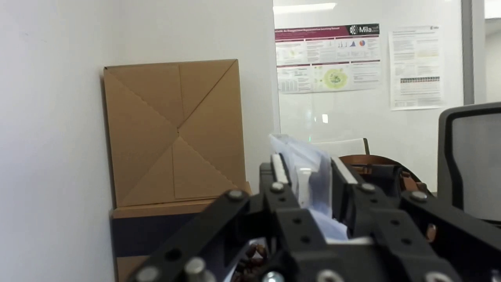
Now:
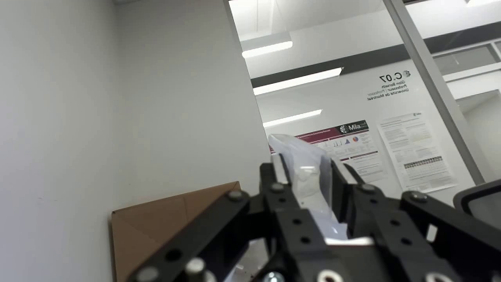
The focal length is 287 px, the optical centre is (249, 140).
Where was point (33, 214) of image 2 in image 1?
[21, 48]
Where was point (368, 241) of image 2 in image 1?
on the gripper
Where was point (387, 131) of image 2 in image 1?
[396, 40]
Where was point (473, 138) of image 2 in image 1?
[483, 60]
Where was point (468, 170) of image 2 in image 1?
[463, 91]
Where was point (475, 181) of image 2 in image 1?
[465, 104]
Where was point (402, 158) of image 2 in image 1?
[402, 71]
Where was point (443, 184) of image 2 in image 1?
[430, 104]
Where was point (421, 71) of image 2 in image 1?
out of view
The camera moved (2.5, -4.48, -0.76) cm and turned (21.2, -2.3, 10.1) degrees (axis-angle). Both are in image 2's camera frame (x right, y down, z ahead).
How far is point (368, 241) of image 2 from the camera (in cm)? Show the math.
Same point in image 1: it moves with the camera, so can't triangulate
Depth by eye: about 9.9 cm
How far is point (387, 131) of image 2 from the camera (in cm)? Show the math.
Same point in image 1: (396, 40)
Lens distortion: small
Without the rotation = (396, 40) rotated by (-21.2, 2.3, -10.1) degrees = (390, 125)
Parallax in y = 125 - 131 = -6 px, too small to triangulate
Depth by eye: about 224.6 cm
